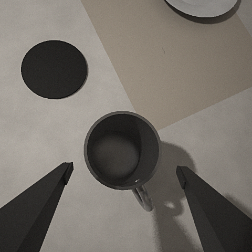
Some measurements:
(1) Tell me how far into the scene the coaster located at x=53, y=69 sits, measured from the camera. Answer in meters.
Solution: The coaster located at x=53, y=69 sits about 0.284 m away.
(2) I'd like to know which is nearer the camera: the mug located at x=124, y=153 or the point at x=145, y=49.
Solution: Pretty sure it's the mug located at x=124, y=153.
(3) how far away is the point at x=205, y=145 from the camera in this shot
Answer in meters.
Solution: 0.296 m or so.
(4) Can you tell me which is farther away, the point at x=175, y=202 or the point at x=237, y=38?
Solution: The point at x=237, y=38, I'd say.
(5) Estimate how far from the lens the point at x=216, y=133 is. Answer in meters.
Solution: It's 0.303 m away.
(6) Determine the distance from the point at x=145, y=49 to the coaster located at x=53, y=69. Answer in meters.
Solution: I'd say 0.156 m.
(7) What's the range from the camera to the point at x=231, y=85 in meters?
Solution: I'd estimate 0.325 m.
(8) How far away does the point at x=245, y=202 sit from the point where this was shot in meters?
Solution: 0.286 m from the camera.
